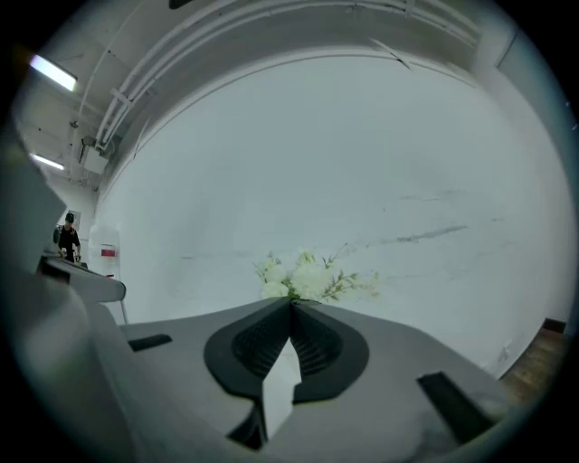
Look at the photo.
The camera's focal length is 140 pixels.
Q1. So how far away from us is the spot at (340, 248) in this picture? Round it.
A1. 15 inches

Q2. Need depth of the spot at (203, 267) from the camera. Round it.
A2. 19 inches

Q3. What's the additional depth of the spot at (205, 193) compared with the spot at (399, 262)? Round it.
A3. 8 inches

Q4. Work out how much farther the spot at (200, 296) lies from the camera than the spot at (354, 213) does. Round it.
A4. 3 inches

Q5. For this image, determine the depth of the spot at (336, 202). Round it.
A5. 16 inches

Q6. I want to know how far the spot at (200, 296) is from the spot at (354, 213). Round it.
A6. 25 inches

